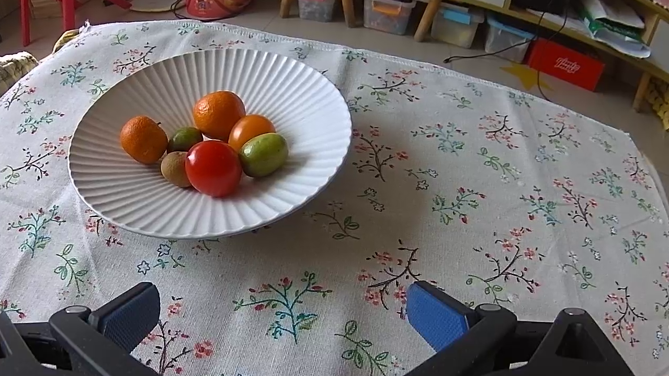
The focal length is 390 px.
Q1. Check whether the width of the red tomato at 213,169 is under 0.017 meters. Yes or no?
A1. no

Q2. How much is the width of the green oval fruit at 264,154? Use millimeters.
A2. approx. 33 millimeters

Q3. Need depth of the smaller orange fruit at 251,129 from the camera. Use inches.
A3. approx. 10.7 inches

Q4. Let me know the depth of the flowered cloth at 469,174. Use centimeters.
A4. approx. 30.0 centimeters

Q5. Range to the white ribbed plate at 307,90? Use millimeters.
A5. approx. 308 millimeters

